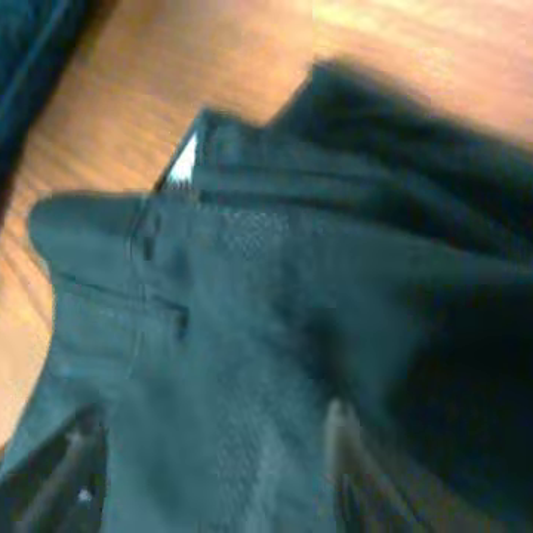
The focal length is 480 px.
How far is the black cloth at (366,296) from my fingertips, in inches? 3.4 inches.
